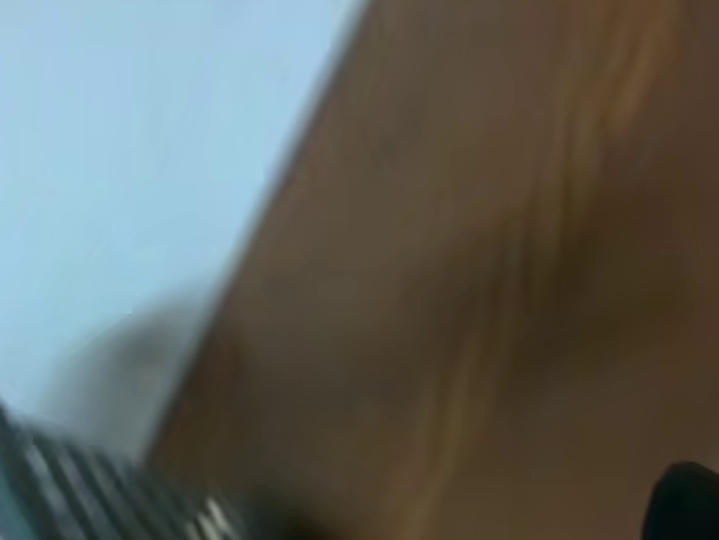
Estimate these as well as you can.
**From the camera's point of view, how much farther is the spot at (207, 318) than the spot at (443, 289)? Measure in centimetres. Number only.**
19.2

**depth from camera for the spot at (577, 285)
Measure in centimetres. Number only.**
43.5

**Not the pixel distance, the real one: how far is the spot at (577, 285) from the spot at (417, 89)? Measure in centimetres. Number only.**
25.2

